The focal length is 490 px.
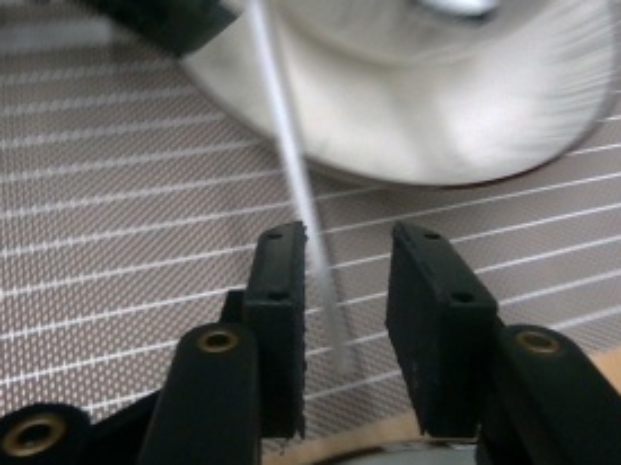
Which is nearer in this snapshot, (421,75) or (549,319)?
(549,319)

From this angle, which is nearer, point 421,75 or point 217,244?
point 217,244

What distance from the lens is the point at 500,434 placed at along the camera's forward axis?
7.3 cm

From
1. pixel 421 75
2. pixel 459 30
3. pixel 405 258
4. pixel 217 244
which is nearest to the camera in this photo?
pixel 405 258

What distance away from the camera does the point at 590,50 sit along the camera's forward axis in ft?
0.62

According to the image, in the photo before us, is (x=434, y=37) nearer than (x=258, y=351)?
No

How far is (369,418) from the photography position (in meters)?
0.15

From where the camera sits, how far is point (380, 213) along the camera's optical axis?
0.576 feet

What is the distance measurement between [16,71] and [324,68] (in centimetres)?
10.9

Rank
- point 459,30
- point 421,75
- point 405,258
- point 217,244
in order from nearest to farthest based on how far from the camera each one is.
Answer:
point 405,258
point 459,30
point 217,244
point 421,75

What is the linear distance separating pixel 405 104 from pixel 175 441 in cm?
15.9

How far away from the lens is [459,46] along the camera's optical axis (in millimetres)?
145

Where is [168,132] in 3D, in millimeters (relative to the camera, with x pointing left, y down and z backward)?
(50, -35, -172)

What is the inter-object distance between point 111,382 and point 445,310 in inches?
4.16

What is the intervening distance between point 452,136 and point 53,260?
0.14 meters

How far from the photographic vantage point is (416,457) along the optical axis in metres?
0.11

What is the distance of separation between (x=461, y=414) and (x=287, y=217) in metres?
0.10

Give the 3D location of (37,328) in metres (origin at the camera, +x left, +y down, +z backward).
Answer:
(0.080, 0.028, -0.140)

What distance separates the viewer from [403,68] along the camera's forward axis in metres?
0.19

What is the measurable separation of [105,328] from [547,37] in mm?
199

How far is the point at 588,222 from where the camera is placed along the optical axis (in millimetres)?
191

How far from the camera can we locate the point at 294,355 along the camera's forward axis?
73 millimetres

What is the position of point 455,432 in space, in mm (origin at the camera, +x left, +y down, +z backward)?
(-23, 32, -79)
